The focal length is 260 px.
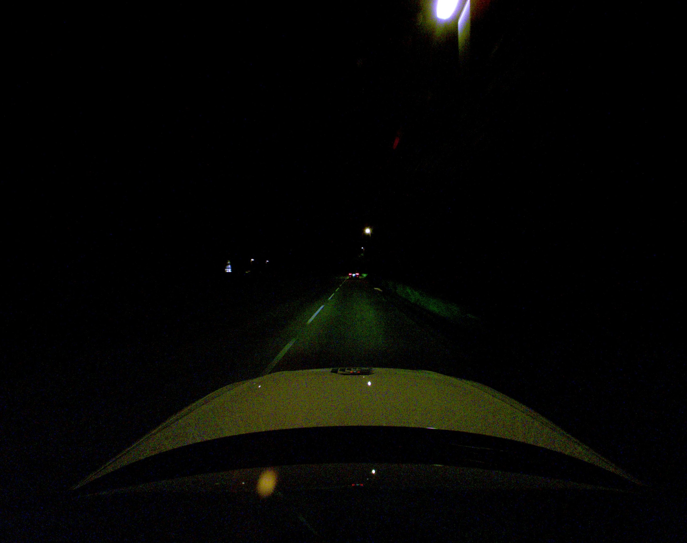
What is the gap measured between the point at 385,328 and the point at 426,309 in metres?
2.50

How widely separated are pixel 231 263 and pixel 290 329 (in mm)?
8826

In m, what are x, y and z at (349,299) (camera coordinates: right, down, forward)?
(0.09, 1.59, 14.05)

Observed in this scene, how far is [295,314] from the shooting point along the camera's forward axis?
9.49 meters

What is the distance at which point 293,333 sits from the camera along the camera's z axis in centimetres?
658

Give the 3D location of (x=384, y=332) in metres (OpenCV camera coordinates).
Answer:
(0.91, 1.55, 6.40)

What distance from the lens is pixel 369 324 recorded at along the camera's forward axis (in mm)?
7404

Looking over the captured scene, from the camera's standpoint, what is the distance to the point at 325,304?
12.3 m

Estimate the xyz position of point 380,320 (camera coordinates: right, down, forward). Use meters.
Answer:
(1.01, 1.54, 8.02)

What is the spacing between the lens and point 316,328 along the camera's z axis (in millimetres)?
6997

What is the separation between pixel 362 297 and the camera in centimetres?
1473

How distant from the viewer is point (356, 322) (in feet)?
25.5

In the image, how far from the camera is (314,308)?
35.7 ft

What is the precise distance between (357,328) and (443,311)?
2436 millimetres

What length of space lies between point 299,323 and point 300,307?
11.9 feet

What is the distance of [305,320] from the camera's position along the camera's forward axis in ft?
26.7
